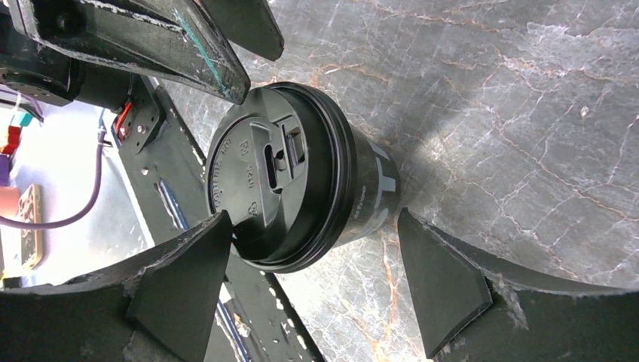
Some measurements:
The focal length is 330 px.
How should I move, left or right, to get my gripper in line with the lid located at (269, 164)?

left

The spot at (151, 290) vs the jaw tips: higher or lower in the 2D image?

lower

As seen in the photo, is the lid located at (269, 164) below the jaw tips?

no

